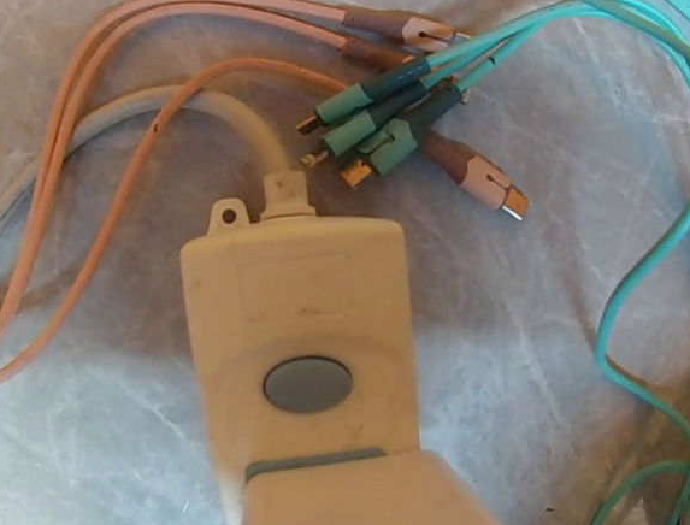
Judging from the image, how far is the spot at column 58, row 70 from the spot at column 377, row 278? Use centimeters.

11.7 centimeters

Taking depth into account, what's the distance between the spot at column 47, row 251 and the spot at column 529, row 400? Use centimeters.

15.4 centimeters

Which is farther from the spot the photo was taken from, the spot at column 393, row 30 or the spot at column 377, row 278?

The spot at column 393, row 30

What is the distance between the camera and the spot at column 58, row 70? Use centimeters.

12.9 centimeters

